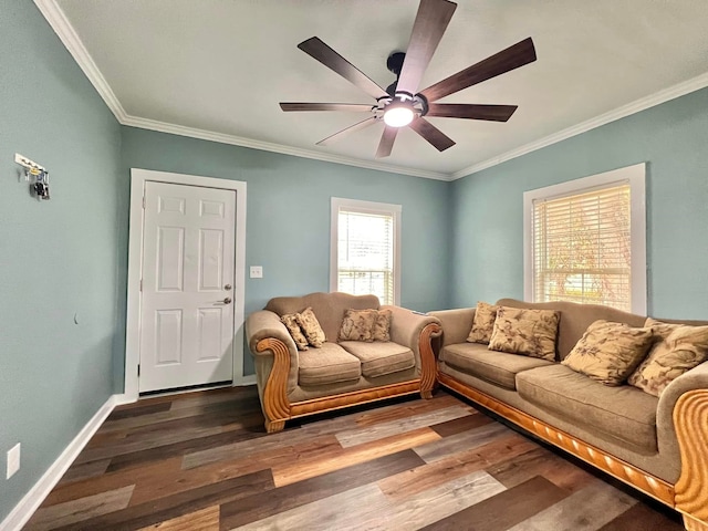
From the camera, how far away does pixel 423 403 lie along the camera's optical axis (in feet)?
8.95

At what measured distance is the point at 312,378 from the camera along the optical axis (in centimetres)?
230

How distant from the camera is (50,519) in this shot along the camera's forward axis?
1425mm

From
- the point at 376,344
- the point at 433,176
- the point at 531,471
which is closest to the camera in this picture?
the point at 531,471

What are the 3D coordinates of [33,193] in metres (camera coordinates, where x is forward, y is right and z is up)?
(1.50, -1.65, 0.37)

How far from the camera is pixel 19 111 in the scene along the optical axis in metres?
1.40

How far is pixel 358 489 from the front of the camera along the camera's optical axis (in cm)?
165

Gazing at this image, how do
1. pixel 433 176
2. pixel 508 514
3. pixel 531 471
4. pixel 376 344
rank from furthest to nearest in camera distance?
1. pixel 433 176
2. pixel 376 344
3. pixel 531 471
4. pixel 508 514

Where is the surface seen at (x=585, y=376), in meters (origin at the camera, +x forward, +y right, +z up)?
(2.03, 1.61, -0.77)

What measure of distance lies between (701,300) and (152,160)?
472 centimetres

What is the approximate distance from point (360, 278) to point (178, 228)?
82.2 inches

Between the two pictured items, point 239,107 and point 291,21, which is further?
point 239,107

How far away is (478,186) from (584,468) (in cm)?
313

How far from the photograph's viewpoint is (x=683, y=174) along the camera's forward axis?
220 cm

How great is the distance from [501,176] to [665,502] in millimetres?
3140

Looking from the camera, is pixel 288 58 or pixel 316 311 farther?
pixel 316 311

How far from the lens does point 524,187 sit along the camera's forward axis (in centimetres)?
332

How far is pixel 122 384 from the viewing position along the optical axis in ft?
8.85

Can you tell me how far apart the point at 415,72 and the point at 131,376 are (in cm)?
339

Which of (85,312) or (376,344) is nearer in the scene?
(85,312)

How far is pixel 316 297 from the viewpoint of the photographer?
10.8 ft

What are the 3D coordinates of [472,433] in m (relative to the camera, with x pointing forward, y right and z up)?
(2.22, 0.91, -1.28)

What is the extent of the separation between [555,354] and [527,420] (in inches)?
29.4
